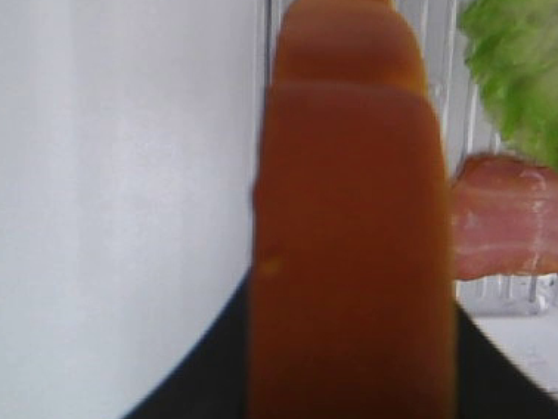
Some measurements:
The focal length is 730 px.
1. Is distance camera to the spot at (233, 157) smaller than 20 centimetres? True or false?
False.
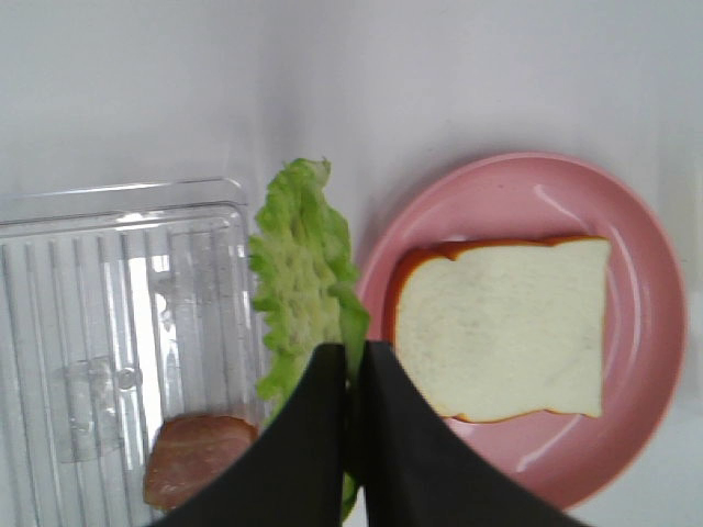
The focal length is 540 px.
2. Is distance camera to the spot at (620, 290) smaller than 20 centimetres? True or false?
False.
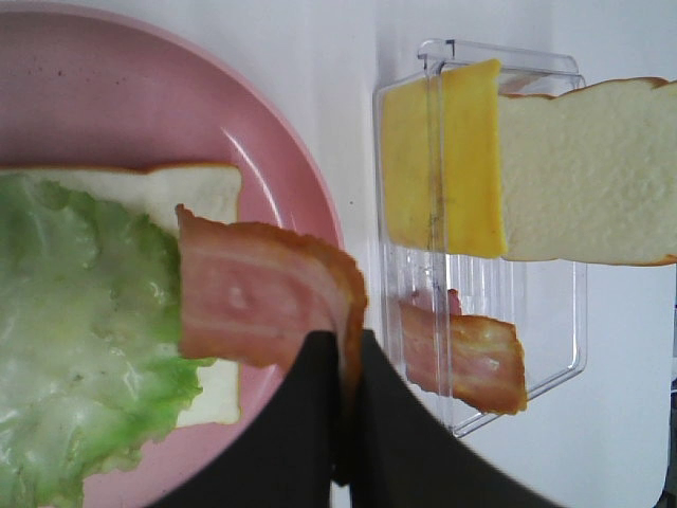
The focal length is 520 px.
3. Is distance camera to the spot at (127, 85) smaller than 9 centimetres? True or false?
False.
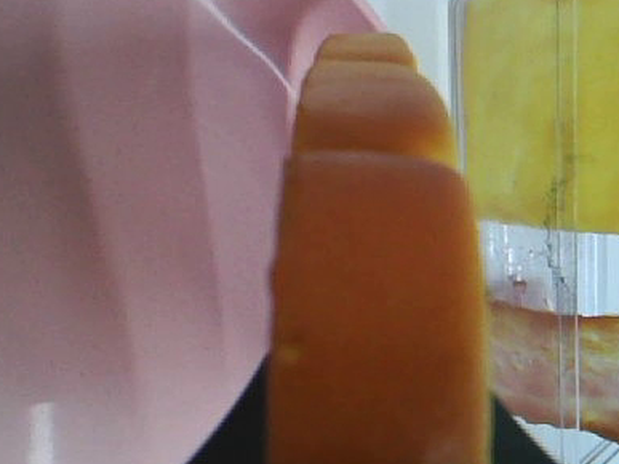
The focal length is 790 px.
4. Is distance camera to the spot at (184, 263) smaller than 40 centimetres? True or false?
True.
